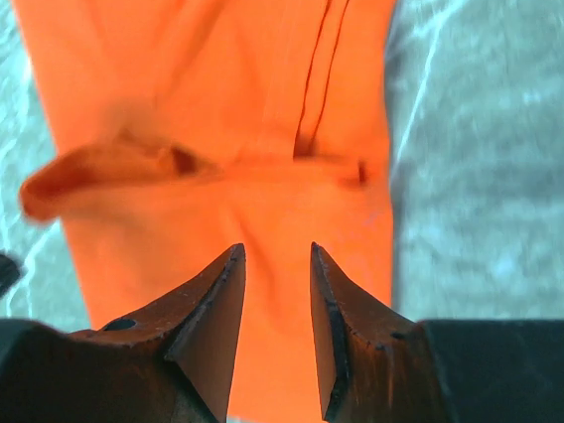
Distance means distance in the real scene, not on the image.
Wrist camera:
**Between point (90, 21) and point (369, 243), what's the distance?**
20.7 cm

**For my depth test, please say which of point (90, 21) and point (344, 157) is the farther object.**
point (90, 21)

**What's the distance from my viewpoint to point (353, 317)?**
8.0 cm

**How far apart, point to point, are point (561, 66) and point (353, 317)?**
15.4 cm

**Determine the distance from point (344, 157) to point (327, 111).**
2.4 cm

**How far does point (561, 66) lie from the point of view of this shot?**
15.9 cm

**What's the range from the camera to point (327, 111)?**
19.2 cm

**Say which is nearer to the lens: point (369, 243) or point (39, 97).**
point (369, 243)

